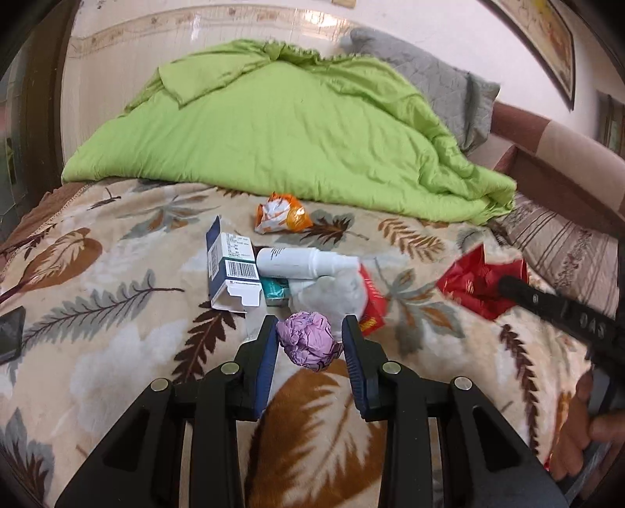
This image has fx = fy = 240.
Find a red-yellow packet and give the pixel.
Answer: 371,309
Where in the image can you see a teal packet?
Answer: 275,294
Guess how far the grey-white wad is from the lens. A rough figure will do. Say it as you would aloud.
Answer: nineteen centimetres
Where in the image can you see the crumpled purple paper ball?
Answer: 308,341
